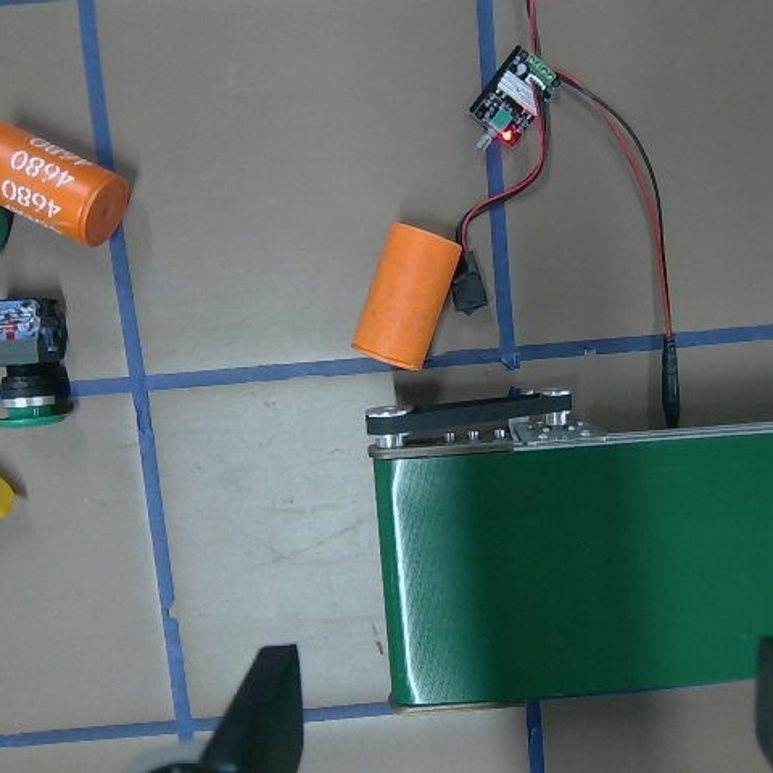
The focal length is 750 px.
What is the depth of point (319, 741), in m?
0.52
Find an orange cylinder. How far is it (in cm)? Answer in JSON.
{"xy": [12, 168], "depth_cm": 41.8}
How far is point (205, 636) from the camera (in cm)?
50.4
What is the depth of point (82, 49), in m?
0.45
